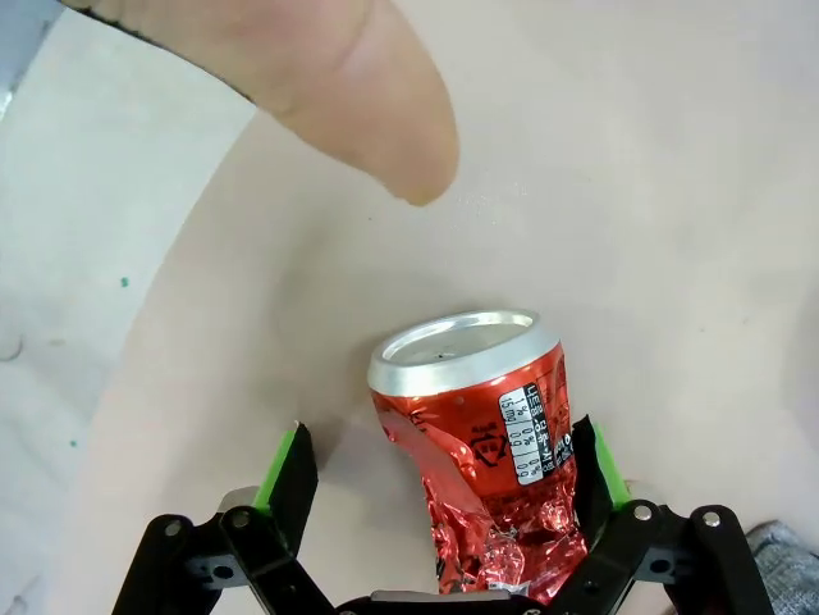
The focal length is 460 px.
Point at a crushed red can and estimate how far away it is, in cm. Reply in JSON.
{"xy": [480, 449], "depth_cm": 9.7}
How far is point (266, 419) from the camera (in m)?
0.14
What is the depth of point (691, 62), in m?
0.13
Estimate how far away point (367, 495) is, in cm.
15.2
